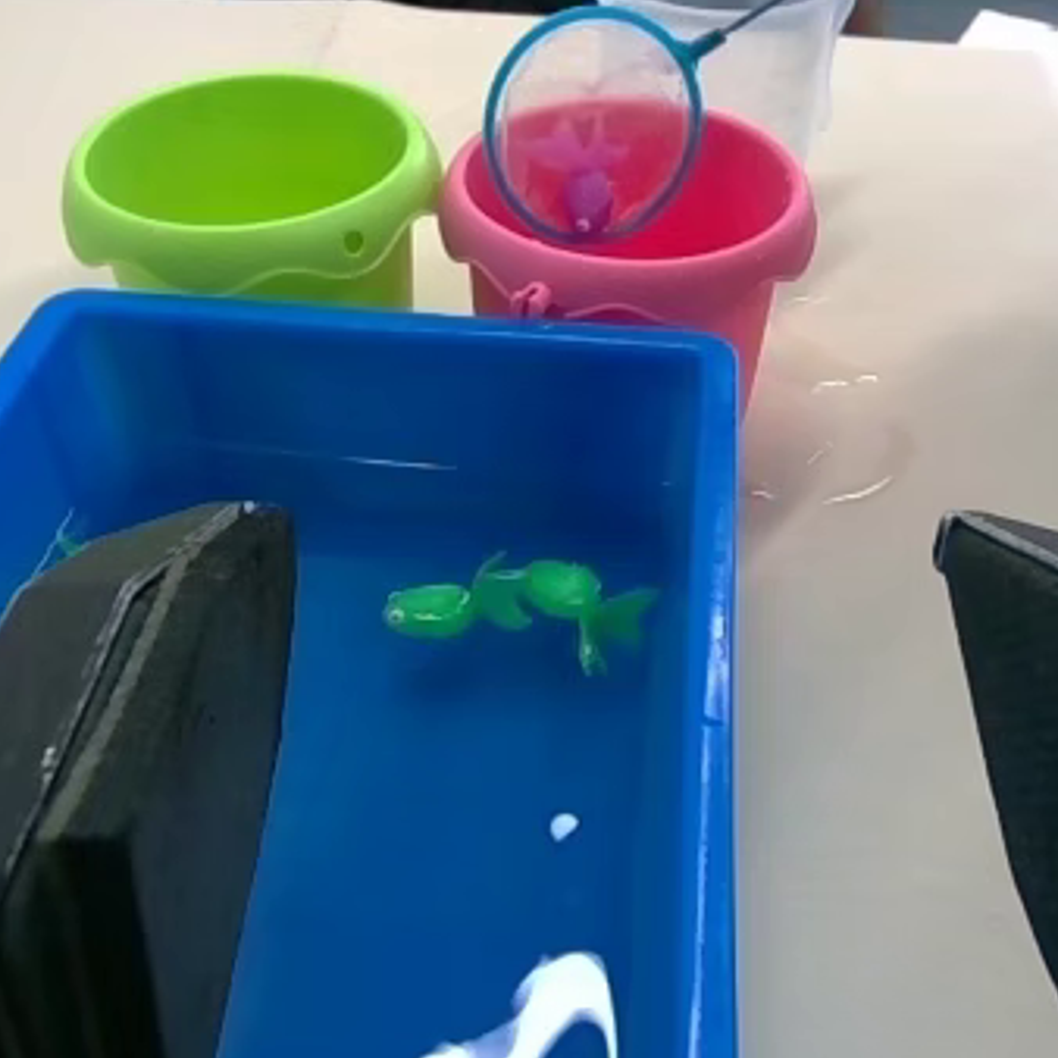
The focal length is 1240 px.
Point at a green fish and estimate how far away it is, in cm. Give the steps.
Pixel: (558, 590)
Endpoints: (421, 585), (639, 631)
Apparent size = sqrt((639 - 421)^2 + (631 - 585)^2) = 223 px
True size: about 6.1 cm
Depth = focal length * true size / apparent size = 1240 * 6.1 / 223 = 33.9 cm
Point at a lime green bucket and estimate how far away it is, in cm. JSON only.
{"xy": [314, 176], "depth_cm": 44.5}
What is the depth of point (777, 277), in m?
0.369
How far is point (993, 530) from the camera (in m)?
0.093
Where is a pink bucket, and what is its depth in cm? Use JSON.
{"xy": [702, 264], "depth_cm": 34.9}
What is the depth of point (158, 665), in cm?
6.7
